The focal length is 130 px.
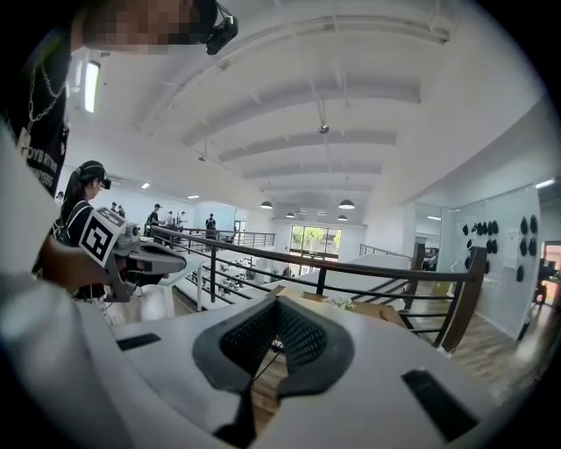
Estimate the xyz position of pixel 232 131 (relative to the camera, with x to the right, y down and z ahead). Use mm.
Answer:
(-1304, -2666, 3078)

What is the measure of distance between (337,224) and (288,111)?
544.0 centimetres

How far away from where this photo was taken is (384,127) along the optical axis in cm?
213.1

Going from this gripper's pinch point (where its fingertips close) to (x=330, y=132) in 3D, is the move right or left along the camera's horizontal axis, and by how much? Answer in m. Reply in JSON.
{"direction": "right", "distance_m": 1.276}

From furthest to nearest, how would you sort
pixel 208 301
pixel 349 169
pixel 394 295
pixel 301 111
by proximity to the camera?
pixel 349 169 → pixel 301 111 → pixel 208 301 → pixel 394 295

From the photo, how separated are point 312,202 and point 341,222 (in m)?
1.814

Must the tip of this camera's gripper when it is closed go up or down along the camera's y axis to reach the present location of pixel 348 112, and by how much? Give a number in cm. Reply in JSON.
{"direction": "up", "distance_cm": 245.2}

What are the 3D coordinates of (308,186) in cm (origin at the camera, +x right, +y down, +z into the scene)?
(131.0, -197.4, 597.0)

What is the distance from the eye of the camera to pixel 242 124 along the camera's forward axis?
2806 mm

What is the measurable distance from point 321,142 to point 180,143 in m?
4.183

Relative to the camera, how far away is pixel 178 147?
3.138 metres

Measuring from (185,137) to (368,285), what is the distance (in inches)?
230.00

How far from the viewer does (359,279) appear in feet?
7.000

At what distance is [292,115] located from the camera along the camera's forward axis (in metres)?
2.412

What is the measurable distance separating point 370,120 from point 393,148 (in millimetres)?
1205

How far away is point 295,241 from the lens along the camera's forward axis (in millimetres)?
7106

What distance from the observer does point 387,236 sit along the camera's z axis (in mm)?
3555

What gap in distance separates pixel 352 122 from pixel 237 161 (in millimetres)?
4087

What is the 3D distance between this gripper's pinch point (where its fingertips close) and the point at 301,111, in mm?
3367

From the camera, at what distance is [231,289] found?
153.9cm

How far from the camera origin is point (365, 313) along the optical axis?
727 millimetres

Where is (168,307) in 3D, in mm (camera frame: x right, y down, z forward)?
(-969, 686, 851)

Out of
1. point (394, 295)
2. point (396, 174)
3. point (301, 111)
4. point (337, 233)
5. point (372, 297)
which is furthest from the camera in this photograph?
point (337, 233)

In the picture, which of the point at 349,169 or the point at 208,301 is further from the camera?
the point at 349,169

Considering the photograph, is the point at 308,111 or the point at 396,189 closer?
the point at 308,111

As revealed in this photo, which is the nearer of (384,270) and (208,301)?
(384,270)

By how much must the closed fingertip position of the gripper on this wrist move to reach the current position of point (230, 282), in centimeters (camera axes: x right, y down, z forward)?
(-241.8, 262.8, 598.4)
